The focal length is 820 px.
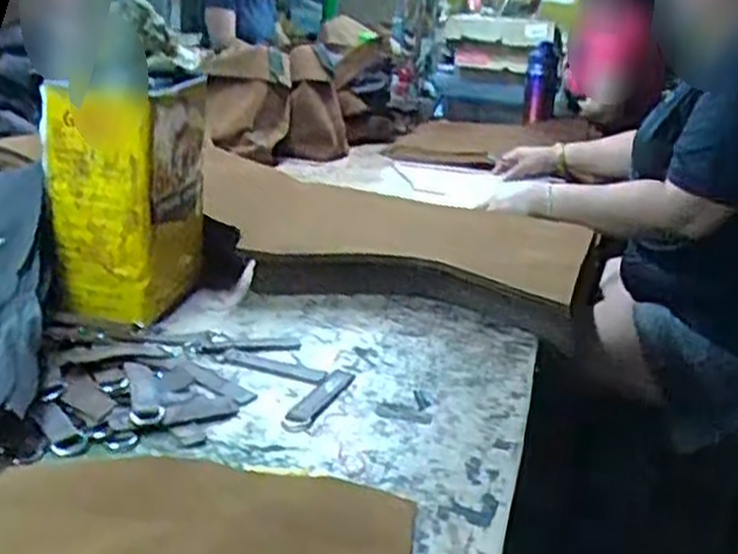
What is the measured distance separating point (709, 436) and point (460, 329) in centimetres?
63.1

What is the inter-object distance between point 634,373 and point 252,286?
720 mm

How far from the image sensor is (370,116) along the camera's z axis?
2042 millimetres

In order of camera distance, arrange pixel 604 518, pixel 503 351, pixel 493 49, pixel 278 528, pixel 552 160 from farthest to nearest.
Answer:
pixel 493 49 > pixel 552 160 > pixel 604 518 > pixel 503 351 > pixel 278 528

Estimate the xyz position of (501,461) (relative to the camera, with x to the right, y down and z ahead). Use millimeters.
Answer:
(108, 149, 657)

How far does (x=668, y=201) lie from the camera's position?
3.781 ft

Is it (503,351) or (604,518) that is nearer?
(503,351)

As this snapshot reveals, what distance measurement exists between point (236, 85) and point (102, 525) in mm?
1254

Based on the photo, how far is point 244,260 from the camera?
0.970 metres

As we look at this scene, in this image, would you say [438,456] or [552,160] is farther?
[552,160]

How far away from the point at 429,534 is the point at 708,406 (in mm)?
941

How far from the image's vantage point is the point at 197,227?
948mm

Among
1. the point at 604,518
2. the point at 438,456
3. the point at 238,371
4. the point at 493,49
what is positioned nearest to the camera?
the point at 438,456

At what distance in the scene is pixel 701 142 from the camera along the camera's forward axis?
1265 millimetres

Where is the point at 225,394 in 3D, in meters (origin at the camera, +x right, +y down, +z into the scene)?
(-0.125, 0.103, 0.722)

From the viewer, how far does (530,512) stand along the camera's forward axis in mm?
1473

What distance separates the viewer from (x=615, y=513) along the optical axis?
4.744 feet

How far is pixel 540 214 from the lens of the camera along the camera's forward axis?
4.064 feet

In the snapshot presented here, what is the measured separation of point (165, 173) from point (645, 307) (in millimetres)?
844

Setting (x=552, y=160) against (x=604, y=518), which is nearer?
(x=604, y=518)

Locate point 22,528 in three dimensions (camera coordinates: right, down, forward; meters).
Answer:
(-0.216, 0.157, 0.522)

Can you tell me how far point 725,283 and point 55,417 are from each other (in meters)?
1.063

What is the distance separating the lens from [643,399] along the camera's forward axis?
137.3 centimetres
